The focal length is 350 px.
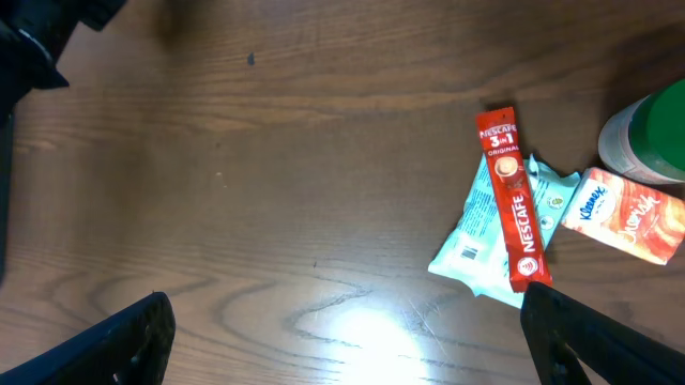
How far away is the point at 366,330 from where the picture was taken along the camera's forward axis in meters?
0.36

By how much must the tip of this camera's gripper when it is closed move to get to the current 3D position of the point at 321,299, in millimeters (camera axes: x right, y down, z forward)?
(-19, 83, 279)

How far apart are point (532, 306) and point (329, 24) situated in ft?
1.21

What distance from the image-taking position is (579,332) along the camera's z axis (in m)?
0.07

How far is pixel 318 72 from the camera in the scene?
38.5 cm

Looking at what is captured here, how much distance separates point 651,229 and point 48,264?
0.72 m

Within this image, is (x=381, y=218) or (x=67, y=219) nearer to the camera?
(x=381, y=218)

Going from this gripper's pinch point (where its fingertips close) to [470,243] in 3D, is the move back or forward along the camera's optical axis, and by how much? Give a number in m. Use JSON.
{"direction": "forward", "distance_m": 0.212}

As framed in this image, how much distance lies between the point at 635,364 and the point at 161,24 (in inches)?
21.83

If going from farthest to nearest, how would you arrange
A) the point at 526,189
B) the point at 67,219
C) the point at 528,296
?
the point at 67,219 → the point at 526,189 → the point at 528,296

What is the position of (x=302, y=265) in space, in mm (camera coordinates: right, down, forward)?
(-41, 82, 382)

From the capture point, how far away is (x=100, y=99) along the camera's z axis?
1.609 feet

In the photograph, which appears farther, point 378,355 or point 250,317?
point 250,317

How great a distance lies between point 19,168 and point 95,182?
16.8 cm

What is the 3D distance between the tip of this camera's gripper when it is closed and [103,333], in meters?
0.06

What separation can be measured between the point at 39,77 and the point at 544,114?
0.44 m

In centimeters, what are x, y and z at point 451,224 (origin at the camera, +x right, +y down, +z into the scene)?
(10.8, 3.2, 33.5)

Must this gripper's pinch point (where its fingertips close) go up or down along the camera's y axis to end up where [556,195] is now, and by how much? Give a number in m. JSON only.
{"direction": "up", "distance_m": 0.031}

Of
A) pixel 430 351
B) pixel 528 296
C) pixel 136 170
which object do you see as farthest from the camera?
pixel 136 170

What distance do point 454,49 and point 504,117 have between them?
0.09 metres

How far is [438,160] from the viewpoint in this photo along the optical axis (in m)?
0.34

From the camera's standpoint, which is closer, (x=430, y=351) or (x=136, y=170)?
(x=430, y=351)

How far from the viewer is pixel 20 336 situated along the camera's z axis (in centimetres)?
52.6

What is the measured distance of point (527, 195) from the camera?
284 millimetres

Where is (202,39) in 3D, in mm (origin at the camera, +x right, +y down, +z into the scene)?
(-173, -192, 437)

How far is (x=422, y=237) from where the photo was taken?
34.3 cm

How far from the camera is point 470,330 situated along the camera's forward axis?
32.5 cm
